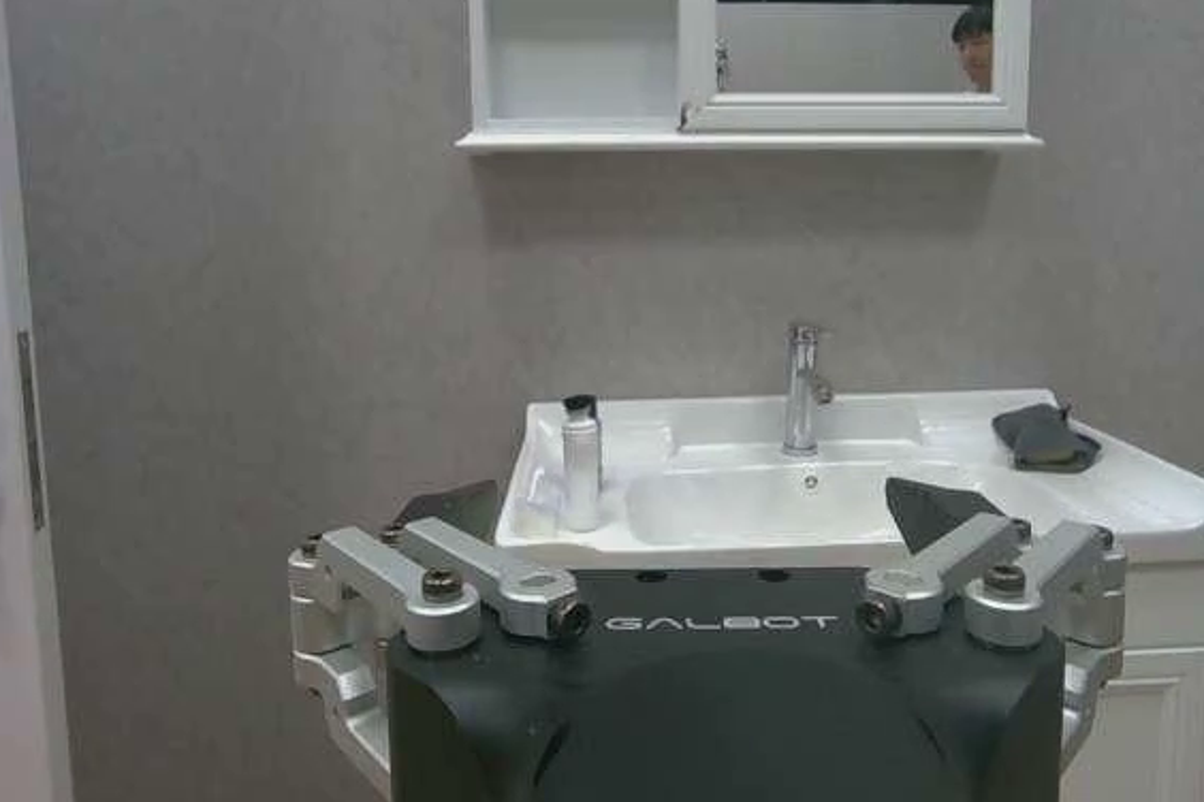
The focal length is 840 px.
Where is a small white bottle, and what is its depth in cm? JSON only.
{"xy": [583, 440], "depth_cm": 81.3}
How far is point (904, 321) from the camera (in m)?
1.122
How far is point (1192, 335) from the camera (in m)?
1.113
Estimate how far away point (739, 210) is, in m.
1.093
